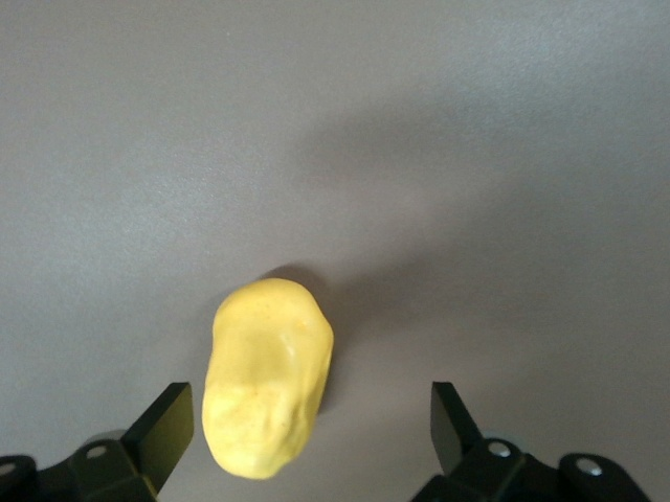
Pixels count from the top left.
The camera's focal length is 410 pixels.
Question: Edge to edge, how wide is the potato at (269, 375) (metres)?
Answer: 0.054 m wide.

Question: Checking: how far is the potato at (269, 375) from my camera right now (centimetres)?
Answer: Approximately 17.5 cm.

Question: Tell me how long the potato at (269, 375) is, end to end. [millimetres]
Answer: My estimate is 90 mm.

